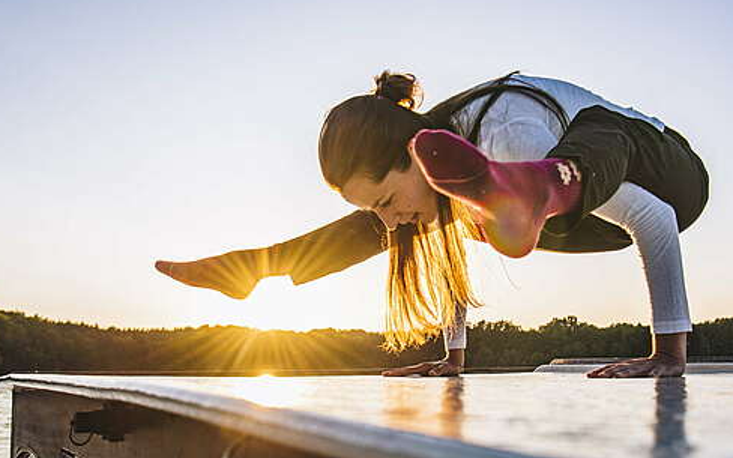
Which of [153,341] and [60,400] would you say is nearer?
[60,400]

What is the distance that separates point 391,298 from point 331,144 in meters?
0.57

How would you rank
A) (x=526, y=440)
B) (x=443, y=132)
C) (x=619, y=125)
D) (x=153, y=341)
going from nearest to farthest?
(x=526, y=440) < (x=443, y=132) < (x=619, y=125) < (x=153, y=341)

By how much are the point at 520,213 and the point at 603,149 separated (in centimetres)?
27

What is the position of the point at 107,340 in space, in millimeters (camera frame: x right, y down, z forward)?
(-2847, 1220, 7516)

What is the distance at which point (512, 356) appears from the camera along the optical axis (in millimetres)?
7563

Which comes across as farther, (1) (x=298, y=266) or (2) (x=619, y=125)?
(1) (x=298, y=266)

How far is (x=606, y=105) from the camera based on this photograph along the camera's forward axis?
1457mm

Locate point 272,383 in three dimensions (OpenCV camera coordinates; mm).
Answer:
(-135, 222, 987)

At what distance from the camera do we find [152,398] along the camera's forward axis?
0.62 meters

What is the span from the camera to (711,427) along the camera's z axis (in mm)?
393

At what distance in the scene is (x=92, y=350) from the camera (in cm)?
793

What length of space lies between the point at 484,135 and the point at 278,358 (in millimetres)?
3894

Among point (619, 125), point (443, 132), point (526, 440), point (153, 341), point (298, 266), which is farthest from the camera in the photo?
point (153, 341)

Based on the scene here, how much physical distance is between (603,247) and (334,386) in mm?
1069

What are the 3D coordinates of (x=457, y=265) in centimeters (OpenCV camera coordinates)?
(23, 9, 180)

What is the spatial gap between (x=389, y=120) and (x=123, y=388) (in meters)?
0.87

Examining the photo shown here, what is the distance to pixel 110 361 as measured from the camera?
7.42 metres

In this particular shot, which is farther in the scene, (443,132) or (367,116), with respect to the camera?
(367,116)

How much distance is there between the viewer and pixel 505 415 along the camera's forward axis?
45cm

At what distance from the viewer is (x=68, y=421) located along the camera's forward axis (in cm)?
139

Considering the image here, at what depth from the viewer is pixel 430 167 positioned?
2.85 ft

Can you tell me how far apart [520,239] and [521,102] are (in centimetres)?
55
